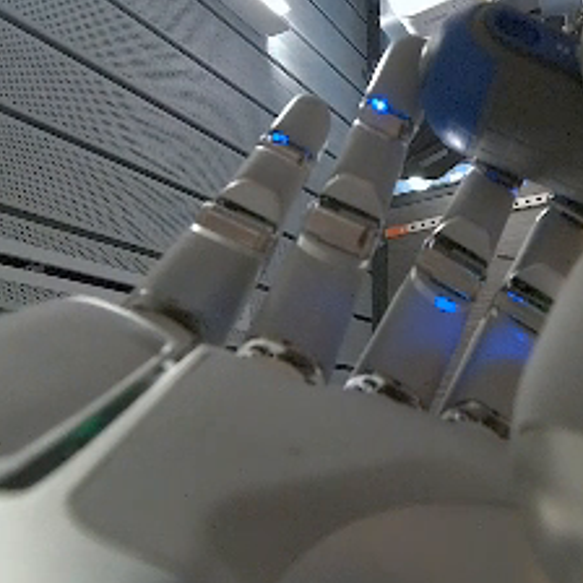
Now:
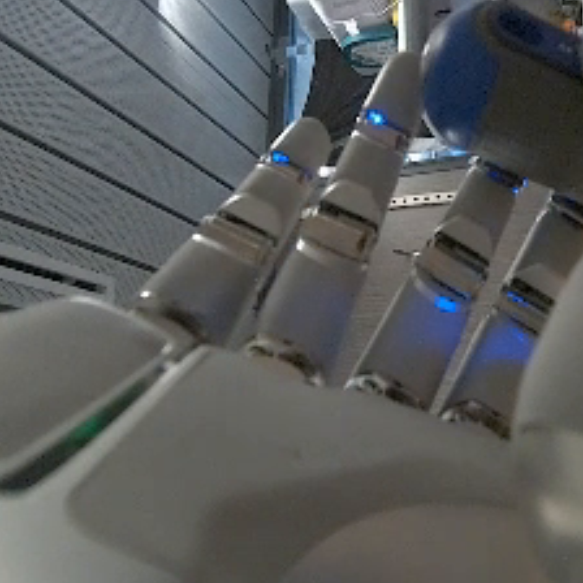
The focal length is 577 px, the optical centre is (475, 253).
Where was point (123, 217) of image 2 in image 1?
hidden
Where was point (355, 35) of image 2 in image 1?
hidden
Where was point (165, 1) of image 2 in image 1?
[271, 40]
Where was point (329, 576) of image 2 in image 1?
on the gripper
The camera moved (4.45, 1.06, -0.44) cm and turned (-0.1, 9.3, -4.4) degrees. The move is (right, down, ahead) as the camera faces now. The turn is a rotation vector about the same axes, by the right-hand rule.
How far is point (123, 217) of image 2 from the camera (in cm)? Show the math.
Match in image 1: hidden, so can't triangulate
Depth by eye ≈ 171.0 cm
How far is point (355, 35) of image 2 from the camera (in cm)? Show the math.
Match in image 1: hidden, so can't triangulate
Depth by eye ≈ 220.2 cm
